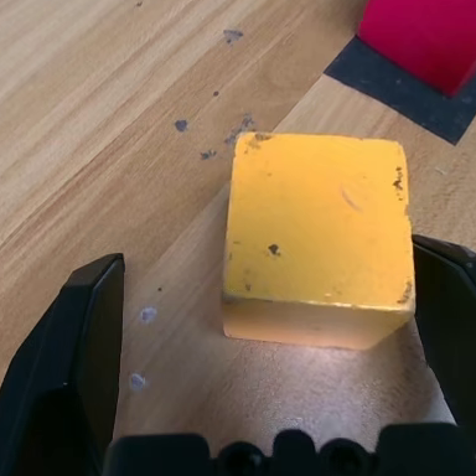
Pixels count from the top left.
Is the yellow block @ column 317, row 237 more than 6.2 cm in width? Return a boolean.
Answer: False
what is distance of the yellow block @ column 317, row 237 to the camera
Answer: About 9.9 cm.
